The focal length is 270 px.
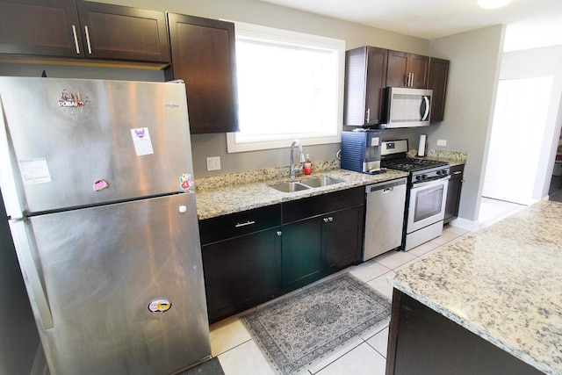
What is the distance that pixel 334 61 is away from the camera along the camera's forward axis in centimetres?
299

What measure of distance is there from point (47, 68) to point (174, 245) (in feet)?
4.59

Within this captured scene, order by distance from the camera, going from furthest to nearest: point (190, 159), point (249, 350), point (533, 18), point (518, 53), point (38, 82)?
point (518, 53)
point (533, 18)
point (249, 350)
point (190, 159)
point (38, 82)

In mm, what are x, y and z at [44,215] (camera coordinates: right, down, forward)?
(-1047, 124, 1208)

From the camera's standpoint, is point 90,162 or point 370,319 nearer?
point 90,162

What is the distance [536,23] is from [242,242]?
4.00 metres

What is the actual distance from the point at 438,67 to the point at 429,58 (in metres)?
0.22

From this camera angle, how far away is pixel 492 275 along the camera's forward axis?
961 millimetres

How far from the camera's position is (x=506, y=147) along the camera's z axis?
4.67 m

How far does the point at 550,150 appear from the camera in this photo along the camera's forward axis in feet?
13.9

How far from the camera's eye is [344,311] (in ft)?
7.16

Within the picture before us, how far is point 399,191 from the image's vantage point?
2.86m

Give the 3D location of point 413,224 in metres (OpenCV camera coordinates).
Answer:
(1.50, 0.42, 3.09)

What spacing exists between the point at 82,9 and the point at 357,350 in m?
2.64

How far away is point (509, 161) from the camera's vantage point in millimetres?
4680

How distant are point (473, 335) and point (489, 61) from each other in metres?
3.66

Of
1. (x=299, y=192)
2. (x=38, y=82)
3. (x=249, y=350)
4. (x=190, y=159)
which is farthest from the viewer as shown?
(x=299, y=192)

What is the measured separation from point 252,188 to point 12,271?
1636 millimetres

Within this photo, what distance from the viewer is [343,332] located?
6.48 ft

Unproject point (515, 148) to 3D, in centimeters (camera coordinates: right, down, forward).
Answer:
(393, -65, 456)

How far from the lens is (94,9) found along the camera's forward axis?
1523mm

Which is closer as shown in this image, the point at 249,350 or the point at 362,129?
the point at 249,350
